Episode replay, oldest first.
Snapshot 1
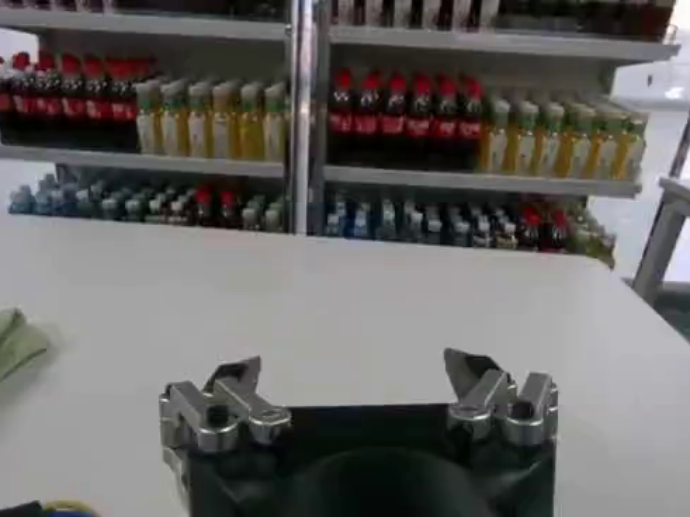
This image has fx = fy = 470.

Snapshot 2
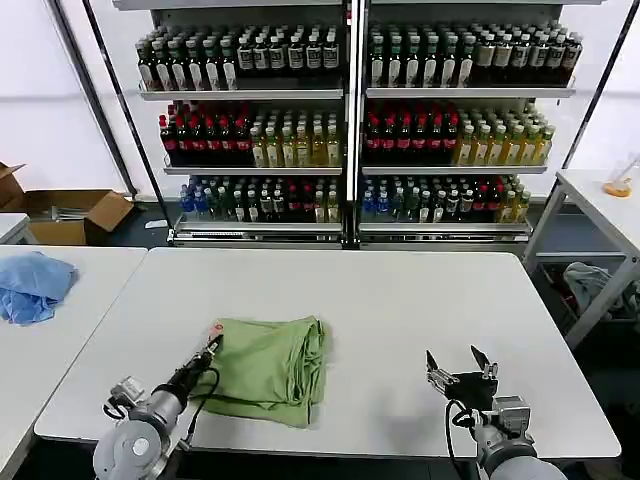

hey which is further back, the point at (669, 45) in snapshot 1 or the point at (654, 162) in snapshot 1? point at (654, 162) in snapshot 1
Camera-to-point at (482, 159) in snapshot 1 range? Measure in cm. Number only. 131
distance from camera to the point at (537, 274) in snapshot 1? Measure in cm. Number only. 59
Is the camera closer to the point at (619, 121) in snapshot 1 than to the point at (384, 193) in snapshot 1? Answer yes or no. Yes.
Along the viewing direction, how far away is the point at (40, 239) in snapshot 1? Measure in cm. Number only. 60
